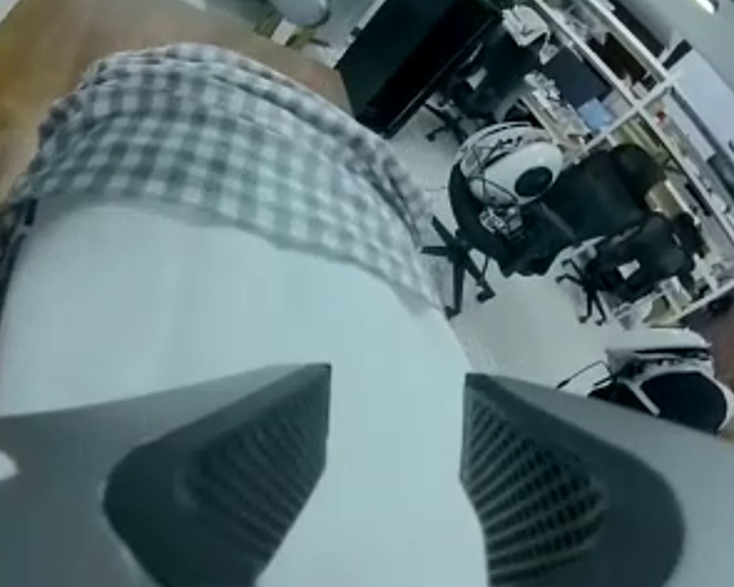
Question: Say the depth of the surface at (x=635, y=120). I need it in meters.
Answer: 2.66

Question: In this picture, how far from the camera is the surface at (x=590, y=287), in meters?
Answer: 2.71

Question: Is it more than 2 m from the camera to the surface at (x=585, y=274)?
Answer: Yes

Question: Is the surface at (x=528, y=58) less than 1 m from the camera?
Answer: No

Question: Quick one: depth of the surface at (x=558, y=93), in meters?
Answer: 2.68

